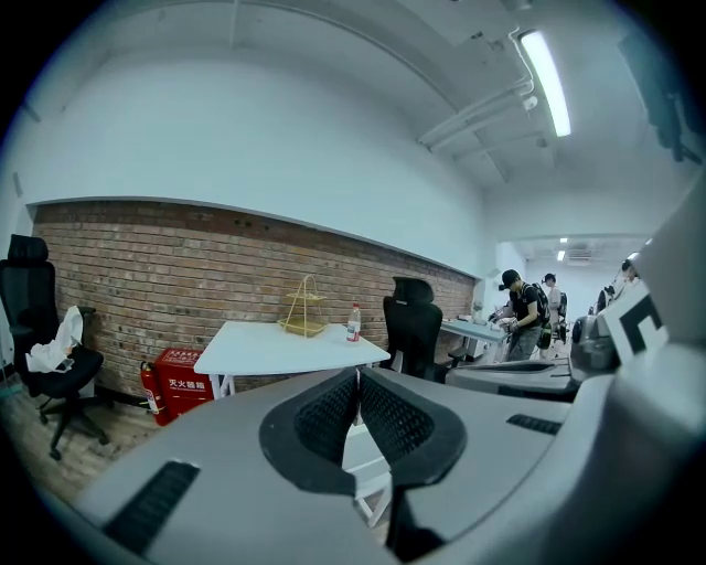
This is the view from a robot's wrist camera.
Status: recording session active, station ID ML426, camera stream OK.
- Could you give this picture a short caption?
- A gripper's wide-angle view of a bright workspace with a brick-patterned wall, office chairs and people working in the background.
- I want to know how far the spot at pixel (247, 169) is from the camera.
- Estimated at 75.7 centimetres.
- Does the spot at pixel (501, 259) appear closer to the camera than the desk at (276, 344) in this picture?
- Nope
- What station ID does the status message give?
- The station ID is ML426.
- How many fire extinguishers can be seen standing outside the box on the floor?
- There is one fire extinguisher standing outside the box.
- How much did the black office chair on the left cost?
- I can't tell what the chair cost from a photo.
